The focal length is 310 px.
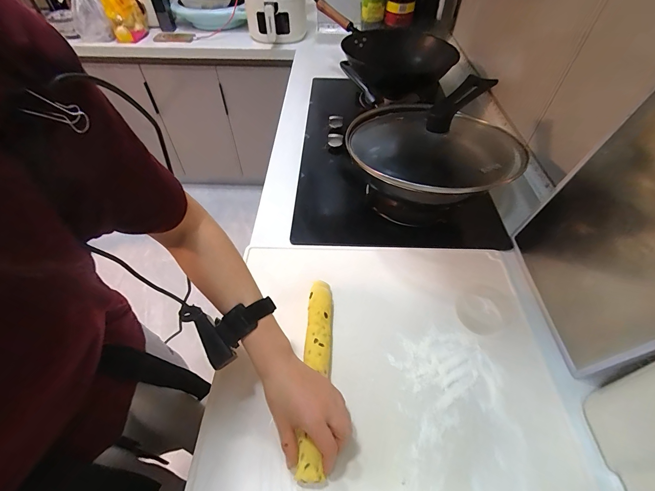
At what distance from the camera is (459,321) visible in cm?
51.6

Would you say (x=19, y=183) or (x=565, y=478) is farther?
(x=565, y=478)

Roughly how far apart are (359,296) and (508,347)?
0.245 meters

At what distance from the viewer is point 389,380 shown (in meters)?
0.454

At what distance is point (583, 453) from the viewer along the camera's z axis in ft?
1.309

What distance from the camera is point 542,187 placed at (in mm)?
682

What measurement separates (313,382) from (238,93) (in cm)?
129.0

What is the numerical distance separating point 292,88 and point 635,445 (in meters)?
1.288

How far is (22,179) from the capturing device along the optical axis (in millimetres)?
207

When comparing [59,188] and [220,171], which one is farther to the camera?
[220,171]

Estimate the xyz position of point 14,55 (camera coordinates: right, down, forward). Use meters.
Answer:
(-0.177, -0.108, 0.176)

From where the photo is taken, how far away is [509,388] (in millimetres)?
449

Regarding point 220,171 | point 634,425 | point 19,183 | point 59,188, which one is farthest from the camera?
point 220,171

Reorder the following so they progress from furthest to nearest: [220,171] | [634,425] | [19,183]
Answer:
1. [220,171]
2. [634,425]
3. [19,183]

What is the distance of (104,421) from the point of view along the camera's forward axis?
1.065ft

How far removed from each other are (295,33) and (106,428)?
124.7cm

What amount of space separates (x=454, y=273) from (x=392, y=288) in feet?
0.417

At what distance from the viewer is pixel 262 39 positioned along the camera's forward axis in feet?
3.770

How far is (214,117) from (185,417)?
130.2 centimetres

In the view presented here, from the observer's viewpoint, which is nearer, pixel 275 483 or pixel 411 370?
pixel 275 483

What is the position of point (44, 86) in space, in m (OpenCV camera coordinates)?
(-0.175, -0.098, 0.192)

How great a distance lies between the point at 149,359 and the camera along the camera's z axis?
0.387m

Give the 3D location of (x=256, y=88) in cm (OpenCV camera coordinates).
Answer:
(-29.1, -64.1, 127.1)
